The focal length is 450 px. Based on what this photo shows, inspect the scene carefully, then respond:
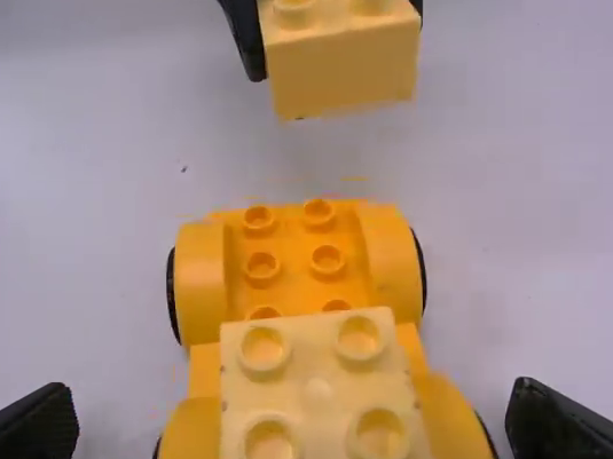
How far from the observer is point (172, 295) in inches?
4.06

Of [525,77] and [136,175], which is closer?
[136,175]

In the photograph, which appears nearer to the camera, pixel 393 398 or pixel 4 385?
pixel 393 398

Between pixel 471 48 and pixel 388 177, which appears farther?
pixel 471 48

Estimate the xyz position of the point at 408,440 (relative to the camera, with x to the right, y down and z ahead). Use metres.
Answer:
(0.015, 0.032, 0.068)

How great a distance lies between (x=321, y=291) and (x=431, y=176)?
8.1cm

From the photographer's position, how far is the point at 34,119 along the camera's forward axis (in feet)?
0.642

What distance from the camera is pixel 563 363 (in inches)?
4.68

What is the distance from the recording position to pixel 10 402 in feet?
0.364

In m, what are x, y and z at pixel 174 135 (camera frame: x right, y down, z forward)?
(-0.055, -0.039, 0.186)

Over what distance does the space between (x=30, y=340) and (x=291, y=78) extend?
0.102 meters

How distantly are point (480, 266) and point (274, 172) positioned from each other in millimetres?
79

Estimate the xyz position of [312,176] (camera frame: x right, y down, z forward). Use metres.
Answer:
(0.002, -0.020, 0.168)

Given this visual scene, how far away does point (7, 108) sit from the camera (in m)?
0.202

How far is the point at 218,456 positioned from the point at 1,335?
9.2 centimetres

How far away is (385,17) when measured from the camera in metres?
0.093

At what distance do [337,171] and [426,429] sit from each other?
11.1 cm

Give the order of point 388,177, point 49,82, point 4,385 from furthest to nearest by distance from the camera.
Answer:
point 49,82, point 388,177, point 4,385

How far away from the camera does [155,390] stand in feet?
0.372

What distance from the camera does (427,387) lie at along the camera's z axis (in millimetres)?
82

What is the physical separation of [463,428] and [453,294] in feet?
0.203

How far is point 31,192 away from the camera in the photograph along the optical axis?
16.4 centimetres

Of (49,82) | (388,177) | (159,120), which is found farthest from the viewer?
(49,82)
